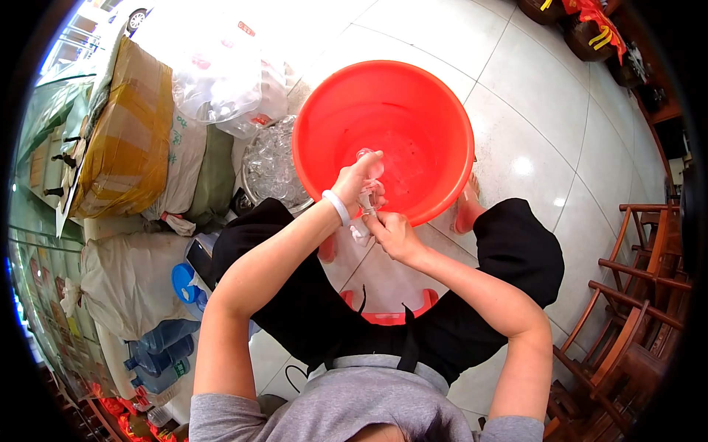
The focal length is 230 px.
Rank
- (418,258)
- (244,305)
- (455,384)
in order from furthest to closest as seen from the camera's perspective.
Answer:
(455,384)
(418,258)
(244,305)

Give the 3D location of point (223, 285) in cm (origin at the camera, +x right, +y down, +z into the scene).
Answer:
(-17.0, 8.4, 25.4)

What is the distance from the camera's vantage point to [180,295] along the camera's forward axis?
0.454 meters

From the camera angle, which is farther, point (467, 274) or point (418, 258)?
point (418, 258)

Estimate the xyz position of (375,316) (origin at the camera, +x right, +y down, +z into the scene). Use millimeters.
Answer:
(63, 256, 570)

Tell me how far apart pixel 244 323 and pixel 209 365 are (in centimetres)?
8.8

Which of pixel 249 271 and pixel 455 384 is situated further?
pixel 455 384

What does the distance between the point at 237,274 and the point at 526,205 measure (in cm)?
57.2

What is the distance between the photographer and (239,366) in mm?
201

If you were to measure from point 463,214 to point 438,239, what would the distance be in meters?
0.141

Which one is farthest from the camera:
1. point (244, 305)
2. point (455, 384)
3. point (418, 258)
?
point (455, 384)

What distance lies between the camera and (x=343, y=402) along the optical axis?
0.202m

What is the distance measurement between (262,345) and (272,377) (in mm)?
178

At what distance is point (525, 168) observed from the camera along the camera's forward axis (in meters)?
0.630

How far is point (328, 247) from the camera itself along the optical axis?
678 mm

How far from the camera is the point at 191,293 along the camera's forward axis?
45.1 centimetres

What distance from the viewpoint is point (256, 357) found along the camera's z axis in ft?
2.812

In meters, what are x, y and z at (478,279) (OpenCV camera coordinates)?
(0.172, 0.080, 0.268)

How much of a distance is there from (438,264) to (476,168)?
0.540 metres

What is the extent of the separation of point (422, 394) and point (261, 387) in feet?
3.330

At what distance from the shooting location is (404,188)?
68.7cm

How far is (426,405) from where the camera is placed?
189 millimetres
